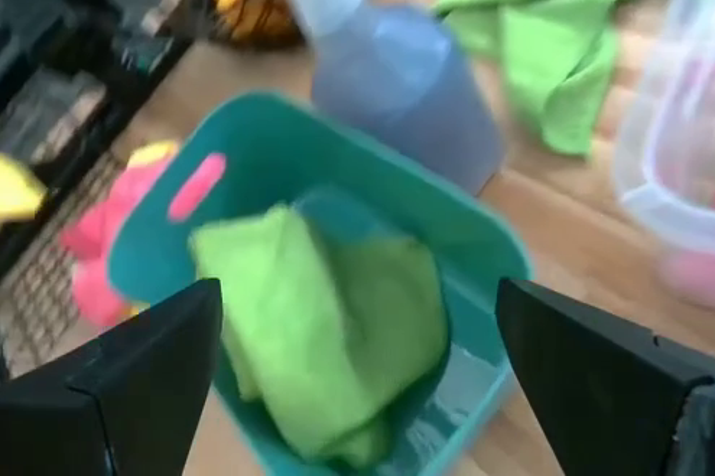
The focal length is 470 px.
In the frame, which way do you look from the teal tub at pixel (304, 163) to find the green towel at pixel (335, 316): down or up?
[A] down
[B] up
A

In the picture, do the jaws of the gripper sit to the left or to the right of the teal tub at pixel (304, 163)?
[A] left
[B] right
B

